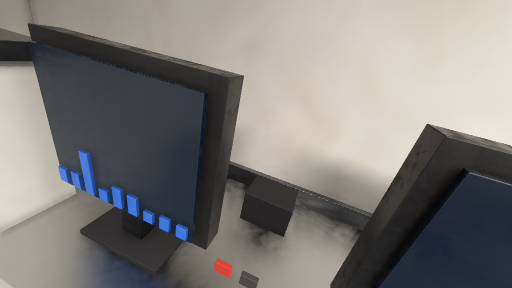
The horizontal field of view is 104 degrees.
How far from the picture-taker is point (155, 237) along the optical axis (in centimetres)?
68.8

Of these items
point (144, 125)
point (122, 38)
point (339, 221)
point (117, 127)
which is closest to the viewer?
point (144, 125)

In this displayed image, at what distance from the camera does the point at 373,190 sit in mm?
956

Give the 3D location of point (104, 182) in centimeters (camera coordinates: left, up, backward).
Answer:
(43.2, -11.0, -57.9)

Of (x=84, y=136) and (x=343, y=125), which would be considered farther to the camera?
(x=343, y=125)

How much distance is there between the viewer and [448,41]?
69.1 cm

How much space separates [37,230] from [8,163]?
9.18 inches

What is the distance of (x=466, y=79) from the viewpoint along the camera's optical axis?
71.0cm

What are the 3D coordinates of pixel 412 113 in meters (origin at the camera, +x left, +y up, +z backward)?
(-0.614, 0.120, -0.797)

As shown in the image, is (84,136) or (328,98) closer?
(84,136)

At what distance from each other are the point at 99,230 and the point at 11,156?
331mm

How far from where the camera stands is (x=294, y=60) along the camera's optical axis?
0.870 meters

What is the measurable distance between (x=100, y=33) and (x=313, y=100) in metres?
1.245

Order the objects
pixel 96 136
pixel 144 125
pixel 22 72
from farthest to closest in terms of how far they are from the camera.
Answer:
pixel 22 72 → pixel 96 136 → pixel 144 125

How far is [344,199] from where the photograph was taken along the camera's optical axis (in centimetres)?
102.0

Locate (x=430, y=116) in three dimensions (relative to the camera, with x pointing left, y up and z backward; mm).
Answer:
(-672, 106, -781)

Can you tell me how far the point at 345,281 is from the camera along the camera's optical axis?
1.533 ft

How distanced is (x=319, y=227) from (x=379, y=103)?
0.591 m

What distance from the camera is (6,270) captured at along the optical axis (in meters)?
0.550

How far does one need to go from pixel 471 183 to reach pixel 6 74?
1.025 m

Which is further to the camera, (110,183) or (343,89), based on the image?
(343,89)

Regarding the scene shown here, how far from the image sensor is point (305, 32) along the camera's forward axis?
2.690ft

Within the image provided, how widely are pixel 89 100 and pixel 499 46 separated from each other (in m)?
1.211
